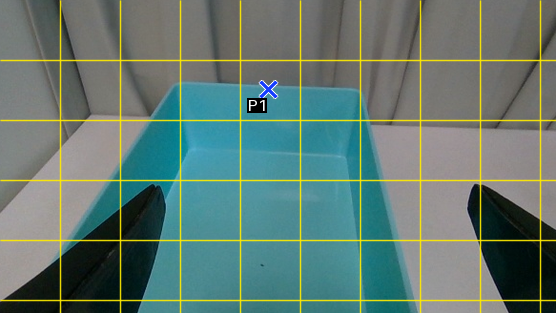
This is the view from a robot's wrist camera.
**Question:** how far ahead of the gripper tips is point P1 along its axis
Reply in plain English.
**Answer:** In the pointing direction, the distance still to close between the jaws and point P1 is 346 mm.

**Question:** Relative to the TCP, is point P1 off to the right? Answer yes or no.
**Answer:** No.

